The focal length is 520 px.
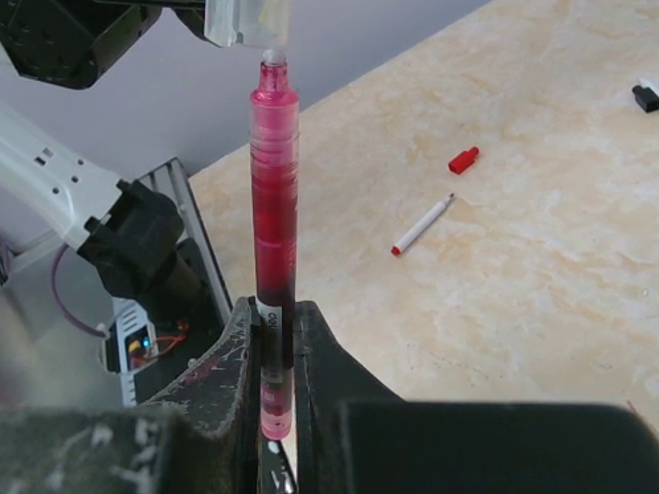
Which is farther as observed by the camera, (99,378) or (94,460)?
(99,378)

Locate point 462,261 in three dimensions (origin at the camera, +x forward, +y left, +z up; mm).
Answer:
(465, -117, -13)

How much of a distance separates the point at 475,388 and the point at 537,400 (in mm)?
42

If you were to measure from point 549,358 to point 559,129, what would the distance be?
260 millimetres

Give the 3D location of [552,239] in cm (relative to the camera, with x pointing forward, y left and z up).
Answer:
(44.9, -18.8, 0.7)

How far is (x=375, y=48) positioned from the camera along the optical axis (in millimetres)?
792

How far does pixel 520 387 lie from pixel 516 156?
249 millimetres

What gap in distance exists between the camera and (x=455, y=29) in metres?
0.738

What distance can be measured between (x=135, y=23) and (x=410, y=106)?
0.439 m

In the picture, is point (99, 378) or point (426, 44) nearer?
point (99, 378)

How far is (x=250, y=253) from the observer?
575 mm

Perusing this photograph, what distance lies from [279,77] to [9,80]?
0.691 m

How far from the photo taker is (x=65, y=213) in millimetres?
414

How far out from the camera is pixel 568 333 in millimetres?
389

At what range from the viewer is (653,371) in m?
0.352

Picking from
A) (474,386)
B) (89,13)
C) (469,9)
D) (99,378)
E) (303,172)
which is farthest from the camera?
(469,9)

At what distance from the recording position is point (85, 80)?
0.269 meters

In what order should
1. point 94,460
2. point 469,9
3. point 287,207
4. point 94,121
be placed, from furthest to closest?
point 469,9, point 94,121, point 287,207, point 94,460

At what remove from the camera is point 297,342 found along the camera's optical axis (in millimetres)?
115

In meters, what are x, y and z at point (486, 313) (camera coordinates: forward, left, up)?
(0.424, -0.125, -0.053)

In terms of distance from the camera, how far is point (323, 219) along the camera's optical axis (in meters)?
0.570

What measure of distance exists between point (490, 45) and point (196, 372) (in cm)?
69.0

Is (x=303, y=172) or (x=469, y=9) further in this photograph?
(x=469, y=9)
